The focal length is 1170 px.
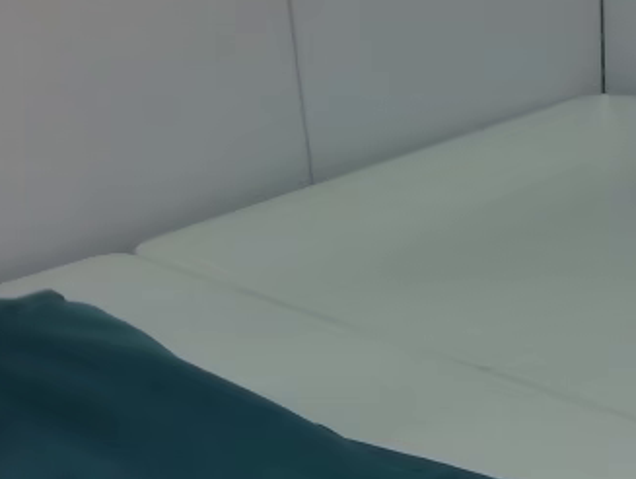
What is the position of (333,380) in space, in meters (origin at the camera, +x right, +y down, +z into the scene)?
(0.009, 0.080, 0.665)

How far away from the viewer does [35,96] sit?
92.6 cm

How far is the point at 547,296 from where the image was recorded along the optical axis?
74.5 cm

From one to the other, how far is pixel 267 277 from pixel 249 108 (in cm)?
23.4

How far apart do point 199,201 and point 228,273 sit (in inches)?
6.55

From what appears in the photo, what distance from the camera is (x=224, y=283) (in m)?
0.854

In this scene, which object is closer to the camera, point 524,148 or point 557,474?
point 557,474

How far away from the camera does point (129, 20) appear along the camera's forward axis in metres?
0.958

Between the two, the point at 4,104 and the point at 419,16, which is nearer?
the point at 4,104

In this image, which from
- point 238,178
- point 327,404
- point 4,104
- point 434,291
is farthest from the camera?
point 238,178

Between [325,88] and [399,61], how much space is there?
8.8cm

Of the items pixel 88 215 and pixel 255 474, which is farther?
pixel 88 215

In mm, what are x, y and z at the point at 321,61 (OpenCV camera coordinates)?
(4, -159, 1074)

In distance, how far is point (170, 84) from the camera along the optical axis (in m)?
0.990

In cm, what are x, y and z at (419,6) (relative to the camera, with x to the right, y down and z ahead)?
(9.5, -21.8, 112.3)

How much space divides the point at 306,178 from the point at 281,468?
1.848 feet

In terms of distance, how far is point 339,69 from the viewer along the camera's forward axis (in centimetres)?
108.6

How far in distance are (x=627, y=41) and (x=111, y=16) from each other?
0.566 meters

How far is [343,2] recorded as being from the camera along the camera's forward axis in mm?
1072

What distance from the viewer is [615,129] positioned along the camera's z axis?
1.133m

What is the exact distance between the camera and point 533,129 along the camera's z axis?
1.181 meters

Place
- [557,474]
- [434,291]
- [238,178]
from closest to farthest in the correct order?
[557,474] → [434,291] → [238,178]

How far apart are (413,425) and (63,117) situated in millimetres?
464
